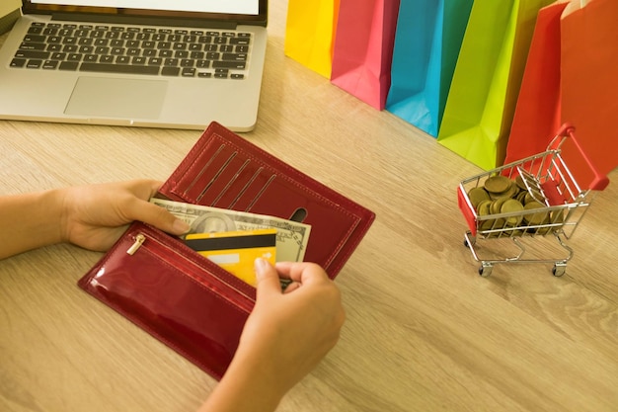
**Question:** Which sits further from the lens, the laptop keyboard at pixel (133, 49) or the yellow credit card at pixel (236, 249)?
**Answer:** laptop keyboard

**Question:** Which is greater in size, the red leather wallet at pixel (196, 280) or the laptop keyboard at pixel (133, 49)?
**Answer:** laptop keyboard

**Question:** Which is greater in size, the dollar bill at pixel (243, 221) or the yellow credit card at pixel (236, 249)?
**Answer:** dollar bill

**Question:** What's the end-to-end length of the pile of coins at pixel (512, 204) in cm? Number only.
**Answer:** 8.9

